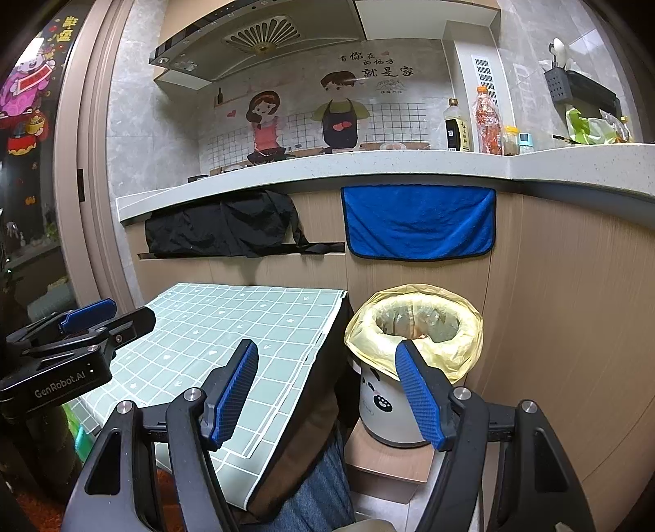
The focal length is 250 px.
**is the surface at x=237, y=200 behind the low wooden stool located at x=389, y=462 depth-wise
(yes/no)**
Yes

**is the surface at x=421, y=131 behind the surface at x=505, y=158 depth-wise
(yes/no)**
Yes

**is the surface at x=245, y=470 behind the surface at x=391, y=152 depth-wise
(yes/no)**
No

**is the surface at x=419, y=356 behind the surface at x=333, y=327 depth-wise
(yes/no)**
No

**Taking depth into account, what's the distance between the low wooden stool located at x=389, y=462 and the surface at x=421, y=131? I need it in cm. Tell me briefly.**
Somewhere around 118.5 centimeters.

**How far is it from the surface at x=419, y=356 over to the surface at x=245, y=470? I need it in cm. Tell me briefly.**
About 25.0 centimeters apart.

